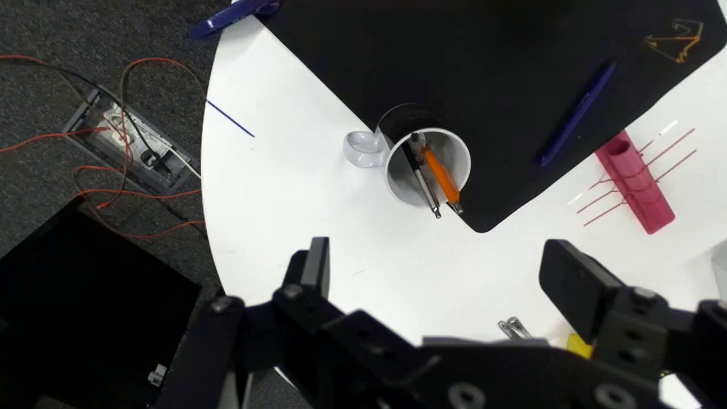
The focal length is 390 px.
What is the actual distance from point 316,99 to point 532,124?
0.267m

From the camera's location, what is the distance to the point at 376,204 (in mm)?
525

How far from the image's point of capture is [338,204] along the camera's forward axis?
0.519 m

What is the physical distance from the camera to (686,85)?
0.478 meters

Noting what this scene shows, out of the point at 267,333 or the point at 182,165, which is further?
the point at 182,165

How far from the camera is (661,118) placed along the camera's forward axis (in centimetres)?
49.7

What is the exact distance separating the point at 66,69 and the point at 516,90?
1.211 metres

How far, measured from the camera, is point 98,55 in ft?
3.551

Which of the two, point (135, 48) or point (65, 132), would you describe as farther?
point (65, 132)

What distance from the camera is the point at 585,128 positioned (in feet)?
1.612

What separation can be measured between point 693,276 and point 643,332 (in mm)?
743

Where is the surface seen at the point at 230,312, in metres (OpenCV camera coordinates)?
(-0.034, 0.029, 0.105)

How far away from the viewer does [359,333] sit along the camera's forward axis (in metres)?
0.091

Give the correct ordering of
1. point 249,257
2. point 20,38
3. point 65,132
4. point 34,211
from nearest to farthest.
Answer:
point 249,257 < point 20,38 < point 65,132 < point 34,211

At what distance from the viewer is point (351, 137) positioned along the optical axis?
1.452ft

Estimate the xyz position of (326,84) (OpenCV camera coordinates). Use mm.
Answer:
(-35, -135, 440)

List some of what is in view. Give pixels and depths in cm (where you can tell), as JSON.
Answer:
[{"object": "blue pen", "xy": [578, 113], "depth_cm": 47.1}, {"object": "black mat", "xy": [494, 74], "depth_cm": 45.0}, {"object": "dark cup", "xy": [449, 148]}, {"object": "orange pen", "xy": [442, 175], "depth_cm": 40.7}]

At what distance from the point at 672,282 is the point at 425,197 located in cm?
52.8
